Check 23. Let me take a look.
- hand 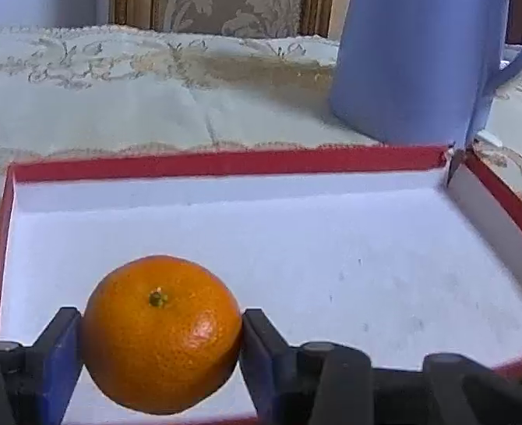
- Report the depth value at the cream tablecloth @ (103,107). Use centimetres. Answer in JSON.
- {"answer_cm": 48.1}
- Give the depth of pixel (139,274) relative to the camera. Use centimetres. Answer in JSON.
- {"answer_cm": 14.0}
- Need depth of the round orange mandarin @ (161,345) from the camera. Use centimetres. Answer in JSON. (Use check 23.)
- {"answer_cm": 12.9}
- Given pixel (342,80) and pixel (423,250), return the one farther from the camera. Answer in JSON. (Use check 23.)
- {"answer": "pixel (342,80)"}
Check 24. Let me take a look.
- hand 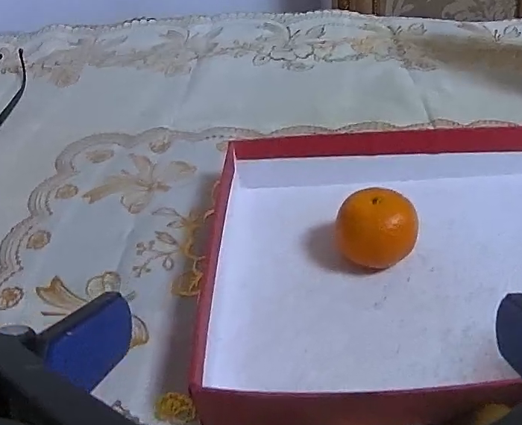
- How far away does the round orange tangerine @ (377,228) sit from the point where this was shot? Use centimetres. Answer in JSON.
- {"answer_cm": 27.6}
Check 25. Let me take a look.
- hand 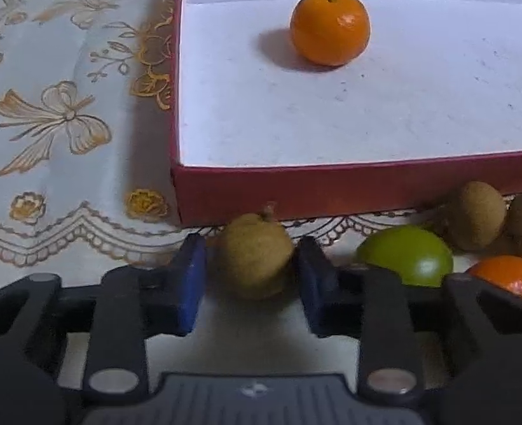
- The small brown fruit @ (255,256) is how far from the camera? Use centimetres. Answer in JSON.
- {"answer_cm": 14.1}
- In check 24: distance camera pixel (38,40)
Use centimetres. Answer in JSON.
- {"answer_cm": 67.4}
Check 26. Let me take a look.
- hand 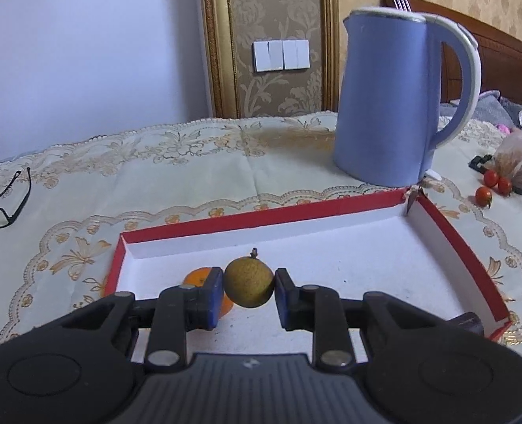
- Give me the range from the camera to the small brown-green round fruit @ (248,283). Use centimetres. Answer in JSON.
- {"answer_cm": 13.5}
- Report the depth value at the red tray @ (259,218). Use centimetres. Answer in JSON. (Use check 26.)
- {"answer_cm": 28.9}
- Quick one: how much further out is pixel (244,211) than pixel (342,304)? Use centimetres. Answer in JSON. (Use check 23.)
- {"answer_cm": 5.7}
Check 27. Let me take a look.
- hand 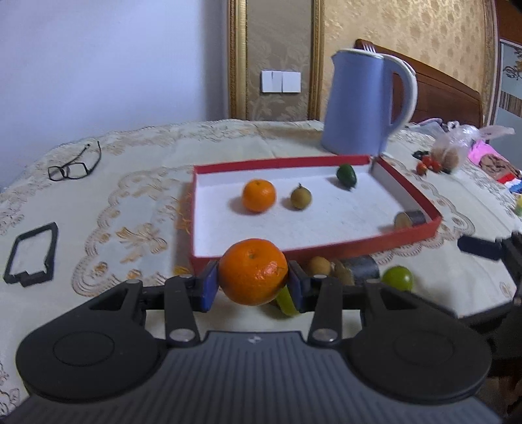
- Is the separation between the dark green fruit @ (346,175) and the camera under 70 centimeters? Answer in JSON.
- {"answer": true}
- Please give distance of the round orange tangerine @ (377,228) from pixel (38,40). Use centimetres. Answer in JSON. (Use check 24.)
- {"answer_cm": 58.2}
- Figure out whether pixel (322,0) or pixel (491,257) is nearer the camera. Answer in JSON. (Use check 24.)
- {"answer": "pixel (491,257)"}
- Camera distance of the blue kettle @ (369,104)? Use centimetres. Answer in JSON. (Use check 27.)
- {"answer_cm": 41.7}
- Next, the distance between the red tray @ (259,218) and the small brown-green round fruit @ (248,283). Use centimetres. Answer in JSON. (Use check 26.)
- {"answer_cm": 15.7}
